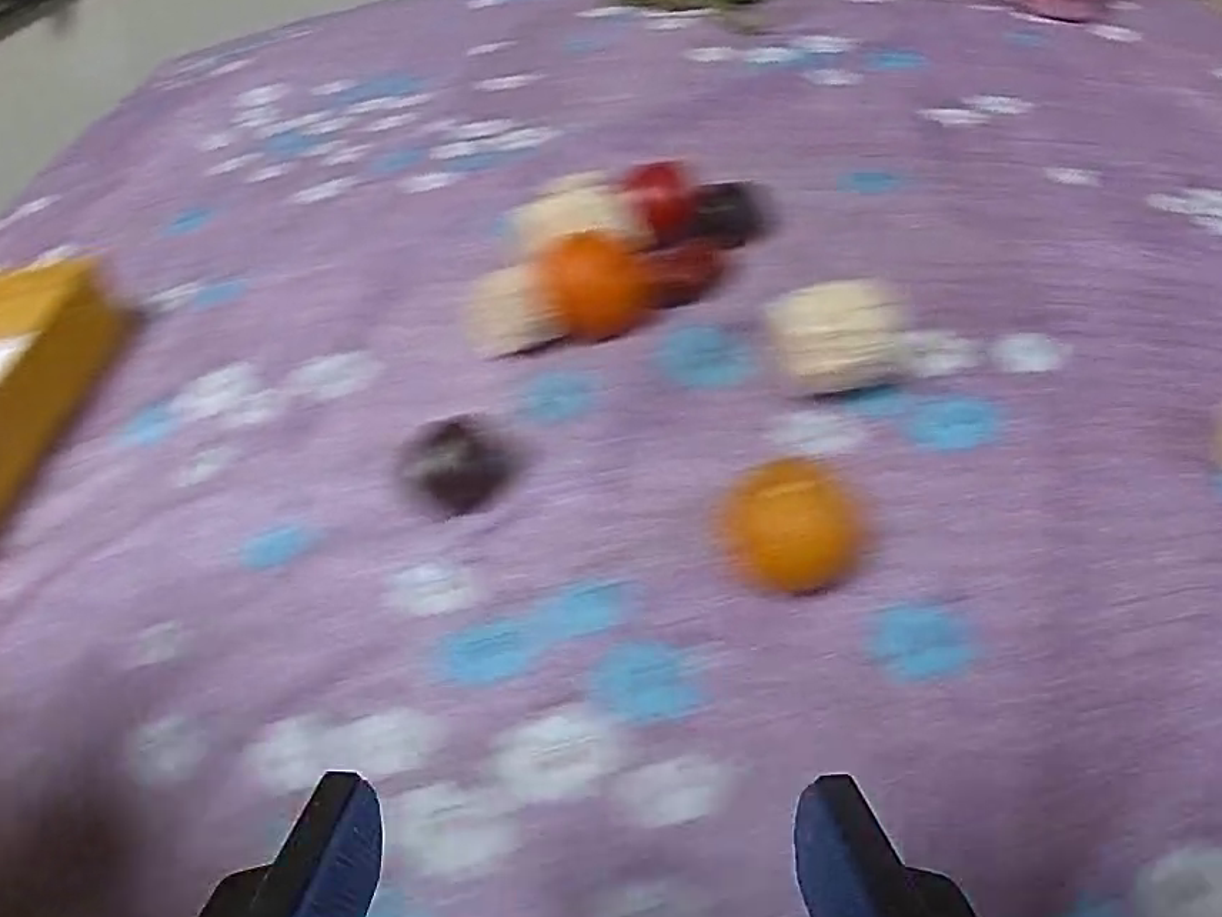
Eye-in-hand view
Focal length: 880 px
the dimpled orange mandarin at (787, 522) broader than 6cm No
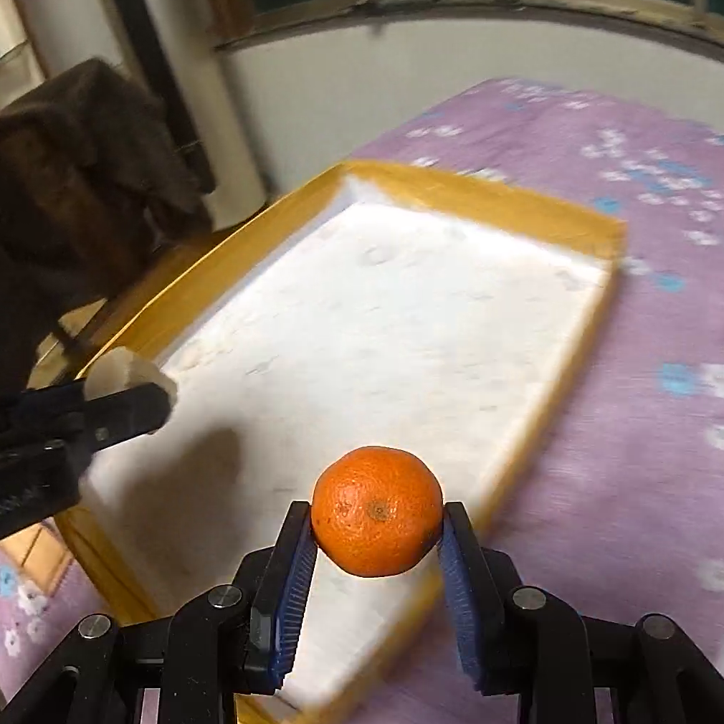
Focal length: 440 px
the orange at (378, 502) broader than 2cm Yes
